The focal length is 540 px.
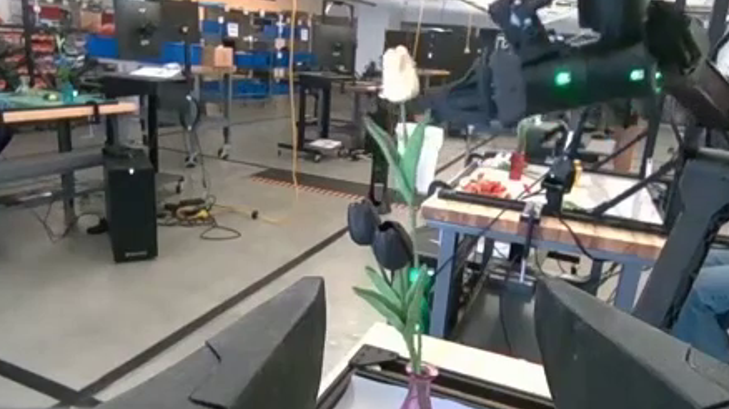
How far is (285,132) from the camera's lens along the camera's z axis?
6206 mm

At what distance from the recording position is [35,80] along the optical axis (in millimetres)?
3585

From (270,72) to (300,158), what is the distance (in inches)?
38.71

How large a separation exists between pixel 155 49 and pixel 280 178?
165.2 cm

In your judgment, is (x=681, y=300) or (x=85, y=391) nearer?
(x=681, y=300)

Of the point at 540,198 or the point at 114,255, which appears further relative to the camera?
the point at 114,255

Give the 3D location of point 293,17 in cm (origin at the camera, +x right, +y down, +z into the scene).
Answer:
(-72.5, -193.4, 562.8)

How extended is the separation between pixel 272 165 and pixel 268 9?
1653 mm

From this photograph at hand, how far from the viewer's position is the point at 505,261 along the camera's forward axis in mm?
2675

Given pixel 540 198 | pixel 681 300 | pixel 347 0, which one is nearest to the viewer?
pixel 681 300

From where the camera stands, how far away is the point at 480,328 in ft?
7.45

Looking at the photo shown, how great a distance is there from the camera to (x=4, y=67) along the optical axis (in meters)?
3.37

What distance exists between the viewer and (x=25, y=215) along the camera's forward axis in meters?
3.83

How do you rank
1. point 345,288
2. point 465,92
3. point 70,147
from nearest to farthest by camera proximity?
point 465,92 < point 345,288 < point 70,147

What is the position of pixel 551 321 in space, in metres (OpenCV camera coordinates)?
(0.033, 0.021, 0.094)

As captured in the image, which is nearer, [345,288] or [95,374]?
[95,374]

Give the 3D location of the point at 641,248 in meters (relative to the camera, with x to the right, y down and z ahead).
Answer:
(0.788, 0.125, 1.491)

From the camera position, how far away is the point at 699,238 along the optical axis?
2.001 ft

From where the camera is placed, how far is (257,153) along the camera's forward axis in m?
5.87

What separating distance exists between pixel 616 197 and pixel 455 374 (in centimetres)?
126.5

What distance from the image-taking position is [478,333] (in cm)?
223.7

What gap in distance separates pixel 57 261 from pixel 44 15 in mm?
3106

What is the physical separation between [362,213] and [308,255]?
3.04 metres
